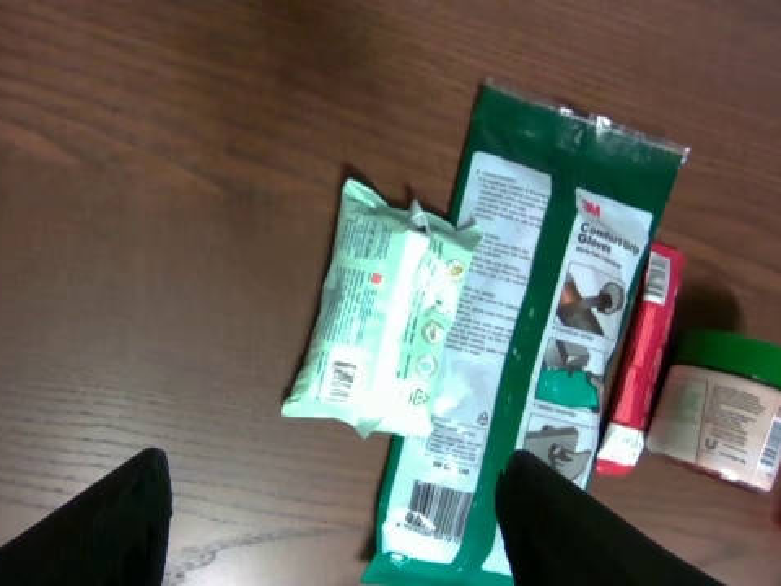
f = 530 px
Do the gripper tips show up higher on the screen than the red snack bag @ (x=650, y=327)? No.
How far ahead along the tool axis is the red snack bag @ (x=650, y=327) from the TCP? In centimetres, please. Approx. 23cm.
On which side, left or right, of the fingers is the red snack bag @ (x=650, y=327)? Right.
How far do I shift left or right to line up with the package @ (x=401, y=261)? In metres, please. Right 0.04m.
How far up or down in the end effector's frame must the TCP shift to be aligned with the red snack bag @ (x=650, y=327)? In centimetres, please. Down 10cm.
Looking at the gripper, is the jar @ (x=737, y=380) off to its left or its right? Right.
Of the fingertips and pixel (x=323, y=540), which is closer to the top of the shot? The fingertips.
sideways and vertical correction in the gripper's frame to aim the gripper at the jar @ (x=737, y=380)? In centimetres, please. Right 24cm; down 11cm.
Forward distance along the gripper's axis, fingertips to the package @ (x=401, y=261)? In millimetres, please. Approx. 186mm.
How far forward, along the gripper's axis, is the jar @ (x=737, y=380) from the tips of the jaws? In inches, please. Approx. 7in.
